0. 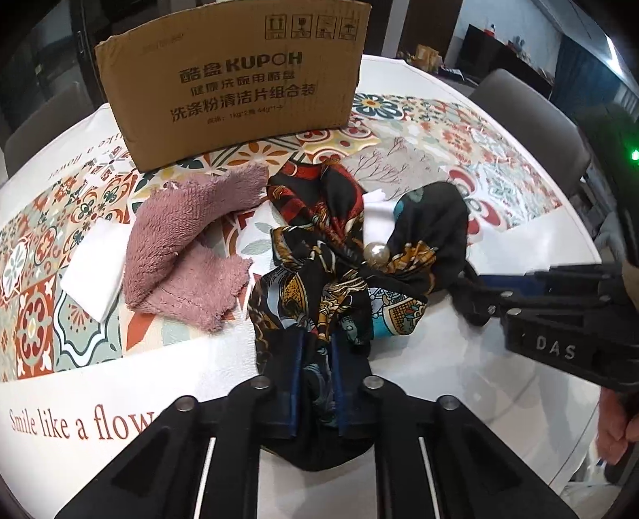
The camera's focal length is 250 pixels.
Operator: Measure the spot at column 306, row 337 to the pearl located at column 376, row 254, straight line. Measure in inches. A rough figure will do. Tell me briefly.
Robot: About 3 inches.
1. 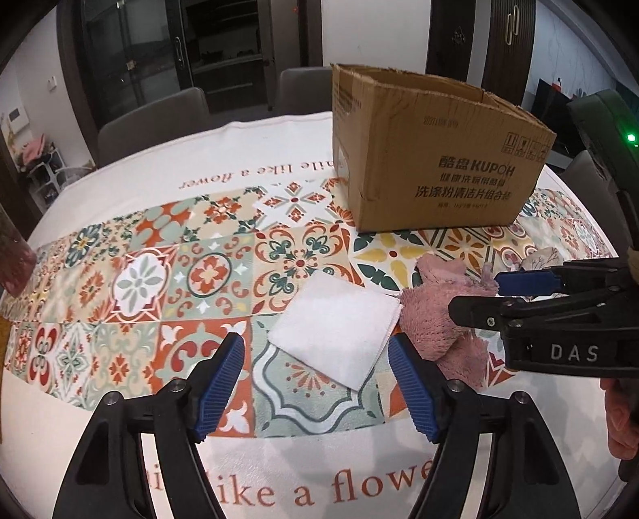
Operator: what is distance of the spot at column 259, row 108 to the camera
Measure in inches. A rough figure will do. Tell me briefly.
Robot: 106 inches from the camera.
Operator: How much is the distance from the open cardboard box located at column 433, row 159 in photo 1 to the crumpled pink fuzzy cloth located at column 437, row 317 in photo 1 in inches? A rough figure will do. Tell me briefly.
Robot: ~5 inches
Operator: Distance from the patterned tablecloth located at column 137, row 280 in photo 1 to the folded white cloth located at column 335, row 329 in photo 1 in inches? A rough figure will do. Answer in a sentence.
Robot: I get 9 inches.
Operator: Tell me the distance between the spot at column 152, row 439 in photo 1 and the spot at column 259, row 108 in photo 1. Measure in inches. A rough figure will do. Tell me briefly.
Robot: roughly 132 inches
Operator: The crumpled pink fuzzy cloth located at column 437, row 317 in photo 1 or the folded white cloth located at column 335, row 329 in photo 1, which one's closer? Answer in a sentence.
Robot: That's the crumpled pink fuzzy cloth.
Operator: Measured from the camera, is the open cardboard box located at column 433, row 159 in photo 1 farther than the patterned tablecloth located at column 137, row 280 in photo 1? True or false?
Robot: False
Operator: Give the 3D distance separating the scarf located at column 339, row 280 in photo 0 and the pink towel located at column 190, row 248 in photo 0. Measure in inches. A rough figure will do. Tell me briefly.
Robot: ~4 inches
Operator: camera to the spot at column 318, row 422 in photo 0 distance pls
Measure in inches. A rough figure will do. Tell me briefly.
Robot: Depth: 3 inches.
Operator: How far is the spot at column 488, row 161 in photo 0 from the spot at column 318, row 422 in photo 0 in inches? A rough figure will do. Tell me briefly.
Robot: Around 14 inches.
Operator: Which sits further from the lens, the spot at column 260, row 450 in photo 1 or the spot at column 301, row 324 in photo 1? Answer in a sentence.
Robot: That would be the spot at column 301, row 324 in photo 1.
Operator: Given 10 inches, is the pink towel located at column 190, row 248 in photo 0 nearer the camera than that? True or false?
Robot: True
